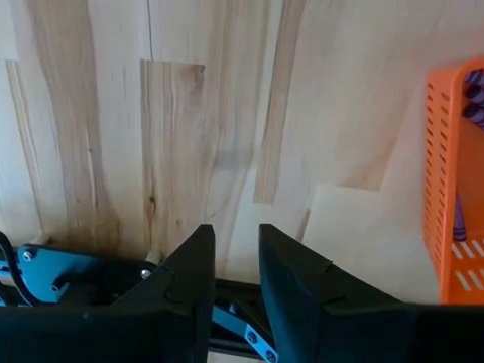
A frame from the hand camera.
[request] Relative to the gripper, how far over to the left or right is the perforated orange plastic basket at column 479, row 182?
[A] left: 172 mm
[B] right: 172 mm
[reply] [B]
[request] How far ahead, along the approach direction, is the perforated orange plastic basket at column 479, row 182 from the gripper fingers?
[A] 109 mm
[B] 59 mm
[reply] [A]
